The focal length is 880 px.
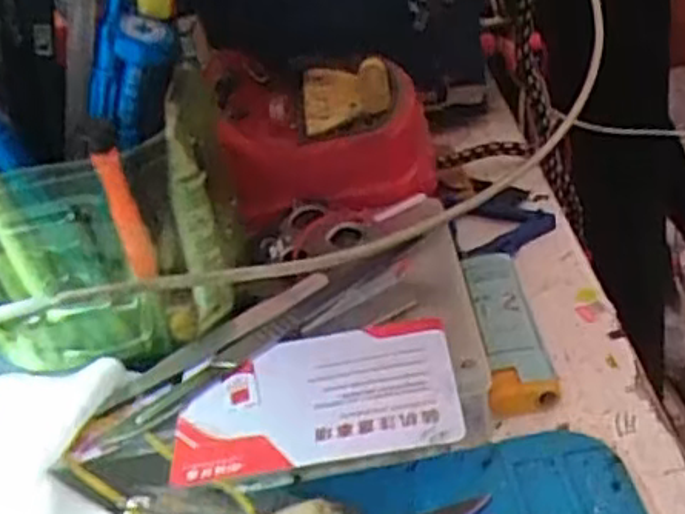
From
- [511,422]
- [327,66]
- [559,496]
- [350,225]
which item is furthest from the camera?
[327,66]

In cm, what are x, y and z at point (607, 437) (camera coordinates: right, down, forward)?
(8.2, 5.6, 26.9)

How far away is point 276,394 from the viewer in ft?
0.87

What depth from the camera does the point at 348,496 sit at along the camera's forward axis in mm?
260

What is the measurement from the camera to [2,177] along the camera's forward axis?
0.815ft

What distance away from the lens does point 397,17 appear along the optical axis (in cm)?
39.5

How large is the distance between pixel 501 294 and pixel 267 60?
15.7 centimetres

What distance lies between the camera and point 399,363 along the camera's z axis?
0.880 feet

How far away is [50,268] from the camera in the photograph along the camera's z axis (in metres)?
0.26

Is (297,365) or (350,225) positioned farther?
(350,225)

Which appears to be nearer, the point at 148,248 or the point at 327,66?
the point at 148,248

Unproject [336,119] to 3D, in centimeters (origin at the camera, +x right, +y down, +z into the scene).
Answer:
(-0.2, -5.5, 35.3)

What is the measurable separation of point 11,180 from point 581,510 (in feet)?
0.61

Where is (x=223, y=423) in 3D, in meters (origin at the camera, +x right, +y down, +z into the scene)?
(-0.035, 0.050, 0.261)

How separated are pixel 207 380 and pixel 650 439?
0.14 metres

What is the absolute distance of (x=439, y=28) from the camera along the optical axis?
0.40 meters

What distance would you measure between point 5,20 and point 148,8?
40 millimetres

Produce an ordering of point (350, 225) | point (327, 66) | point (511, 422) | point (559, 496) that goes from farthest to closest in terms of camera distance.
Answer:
point (327, 66) → point (350, 225) → point (511, 422) → point (559, 496)

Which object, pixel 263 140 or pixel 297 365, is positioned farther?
pixel 263 140

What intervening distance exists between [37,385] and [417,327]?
12.6 centimetres

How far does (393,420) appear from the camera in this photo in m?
0.25

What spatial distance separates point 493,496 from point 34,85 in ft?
0.59

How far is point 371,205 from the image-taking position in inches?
13.47
